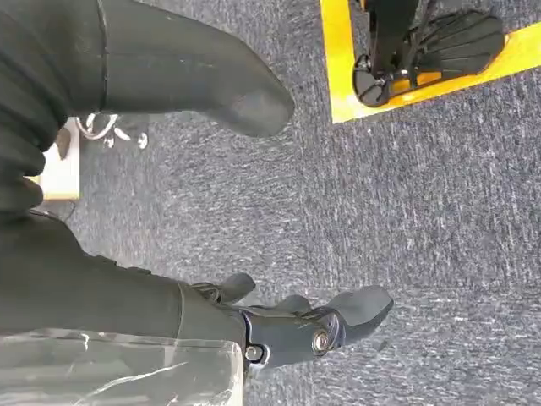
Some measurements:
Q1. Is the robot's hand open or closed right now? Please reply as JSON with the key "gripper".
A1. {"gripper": "open"}

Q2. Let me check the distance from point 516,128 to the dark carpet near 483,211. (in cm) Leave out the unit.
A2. 12.5

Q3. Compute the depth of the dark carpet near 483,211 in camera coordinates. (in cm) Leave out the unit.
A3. 51.5

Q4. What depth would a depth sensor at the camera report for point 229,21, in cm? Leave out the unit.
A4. 86.1

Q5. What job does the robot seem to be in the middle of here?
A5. No clear task is visible, as the hand is simply held over the floor with nothing in its grasp.

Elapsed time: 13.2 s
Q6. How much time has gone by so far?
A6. So far, 13.2 seconds have gone by.

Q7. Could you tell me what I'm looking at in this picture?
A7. A black robotic hand with its fingers spread reaches over a mottled carpet, with a corner of yellow tape and a black foot-like part at the upper right.

